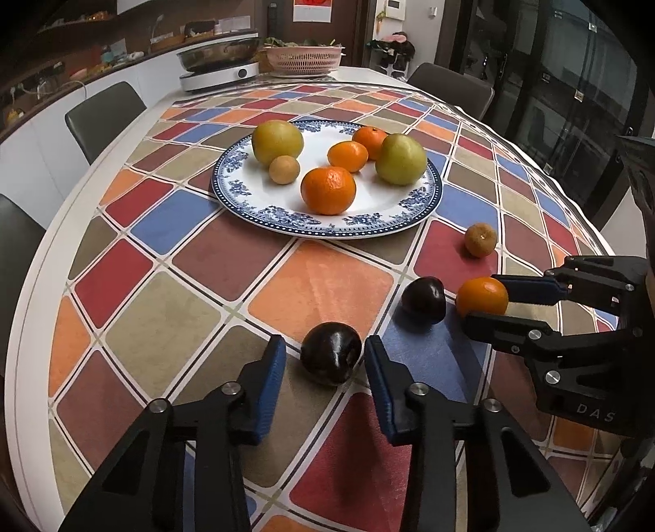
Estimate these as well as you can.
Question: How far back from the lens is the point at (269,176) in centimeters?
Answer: 21.1

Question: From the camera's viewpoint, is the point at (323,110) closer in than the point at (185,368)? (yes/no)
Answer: No.

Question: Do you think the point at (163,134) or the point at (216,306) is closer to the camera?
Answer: point at (216,306)

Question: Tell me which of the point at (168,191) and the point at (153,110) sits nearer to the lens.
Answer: point at (168,191)

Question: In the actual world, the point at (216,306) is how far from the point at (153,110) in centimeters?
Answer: 68.9

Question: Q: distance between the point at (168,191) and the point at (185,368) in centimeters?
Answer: 18.4

